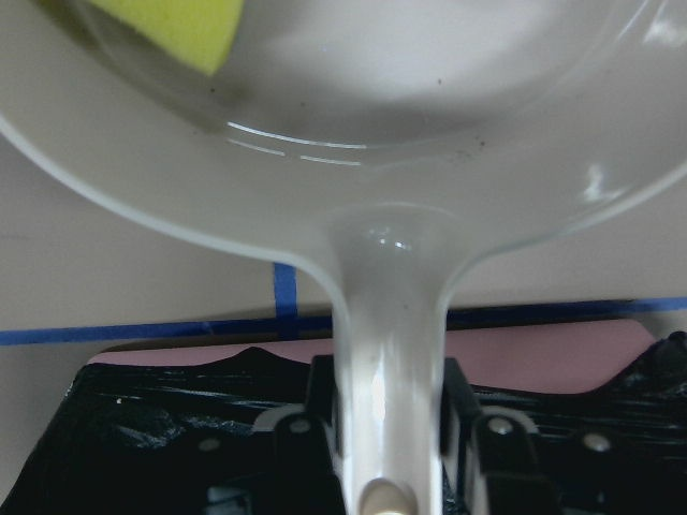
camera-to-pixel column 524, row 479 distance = 0.091 metres
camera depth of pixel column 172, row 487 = 0.094 metres
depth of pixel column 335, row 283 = 0.151 metres
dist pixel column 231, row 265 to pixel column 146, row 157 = 0.087 metres
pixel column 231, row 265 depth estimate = 0.234 metres
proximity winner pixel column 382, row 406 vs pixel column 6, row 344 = Pixel column 382, row 406
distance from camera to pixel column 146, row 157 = 0.154 metres
